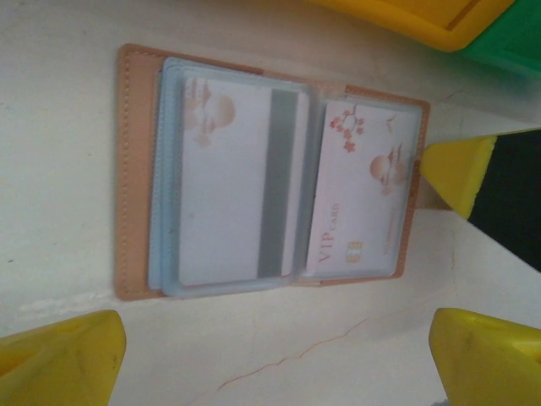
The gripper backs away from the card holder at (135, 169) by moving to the right.
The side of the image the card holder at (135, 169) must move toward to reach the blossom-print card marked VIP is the right.
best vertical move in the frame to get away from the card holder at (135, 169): down
